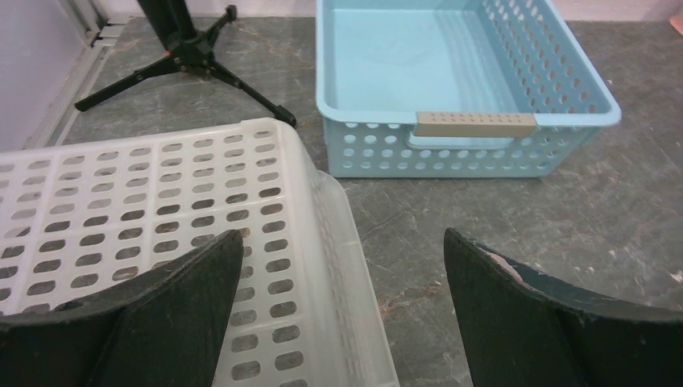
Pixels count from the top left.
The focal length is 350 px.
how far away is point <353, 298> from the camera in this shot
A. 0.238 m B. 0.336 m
A
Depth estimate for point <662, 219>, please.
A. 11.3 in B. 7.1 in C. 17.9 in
A
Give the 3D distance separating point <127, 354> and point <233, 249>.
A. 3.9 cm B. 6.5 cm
B
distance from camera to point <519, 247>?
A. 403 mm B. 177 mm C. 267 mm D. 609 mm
C
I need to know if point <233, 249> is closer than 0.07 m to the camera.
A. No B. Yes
A
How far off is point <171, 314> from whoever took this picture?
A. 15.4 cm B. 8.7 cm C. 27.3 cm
B
